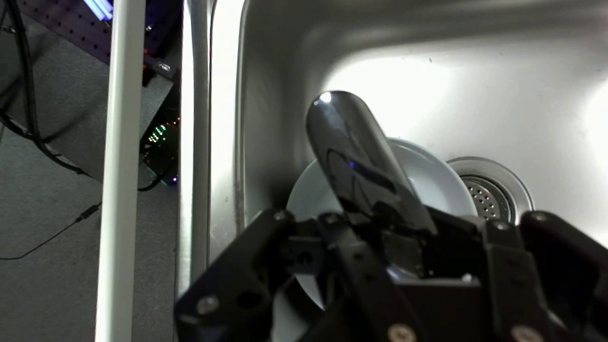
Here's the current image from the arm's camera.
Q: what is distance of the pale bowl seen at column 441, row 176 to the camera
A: 34.4 centimetres
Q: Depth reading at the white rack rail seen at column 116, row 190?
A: 22.3 centimetres
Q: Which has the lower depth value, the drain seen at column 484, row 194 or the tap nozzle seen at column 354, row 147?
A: the tap nozzle
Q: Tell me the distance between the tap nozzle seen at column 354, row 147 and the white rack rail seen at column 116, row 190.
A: 16.3 centimetres
